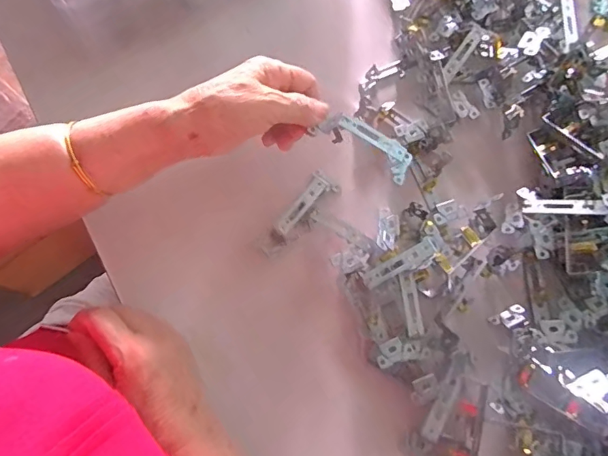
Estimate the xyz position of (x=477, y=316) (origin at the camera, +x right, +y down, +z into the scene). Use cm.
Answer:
(16.2, 8.3, 44.7)

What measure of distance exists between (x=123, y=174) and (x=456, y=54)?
34.7 cm

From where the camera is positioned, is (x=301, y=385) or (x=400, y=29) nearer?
(x=301, y=385)

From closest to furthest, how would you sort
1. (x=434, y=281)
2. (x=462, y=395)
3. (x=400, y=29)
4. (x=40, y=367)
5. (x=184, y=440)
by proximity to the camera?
(x=40, y=367) < (x=184, y=440) < (x=462, y=395) < (x=434, y=281) < (x=400, y=29)

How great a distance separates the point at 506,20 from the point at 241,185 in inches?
13.45

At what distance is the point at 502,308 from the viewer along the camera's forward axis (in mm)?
442

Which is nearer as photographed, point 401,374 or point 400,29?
point 401,374

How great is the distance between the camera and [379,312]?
431mm

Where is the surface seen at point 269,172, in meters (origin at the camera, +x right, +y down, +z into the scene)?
(-0.036, -0.056, 0.463)

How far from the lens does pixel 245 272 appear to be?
45.6cm

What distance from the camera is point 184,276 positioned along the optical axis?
0.45 meters

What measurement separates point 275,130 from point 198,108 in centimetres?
8.8

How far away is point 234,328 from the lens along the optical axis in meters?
0.45

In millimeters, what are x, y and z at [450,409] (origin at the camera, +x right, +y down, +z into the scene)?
(120, 150, 391)

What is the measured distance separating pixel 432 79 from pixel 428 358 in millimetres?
275

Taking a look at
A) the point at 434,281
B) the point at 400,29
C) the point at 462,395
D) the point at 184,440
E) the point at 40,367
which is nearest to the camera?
the point at 40,367

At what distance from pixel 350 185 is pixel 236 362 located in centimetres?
20.8

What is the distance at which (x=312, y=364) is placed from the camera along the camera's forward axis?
0.43 m

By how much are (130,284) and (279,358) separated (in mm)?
162

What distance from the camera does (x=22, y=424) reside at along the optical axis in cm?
23.0

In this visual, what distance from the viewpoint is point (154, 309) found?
43.9 centimetres

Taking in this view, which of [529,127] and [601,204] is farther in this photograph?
[529,127]

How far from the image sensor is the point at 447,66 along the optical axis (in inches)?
18.83
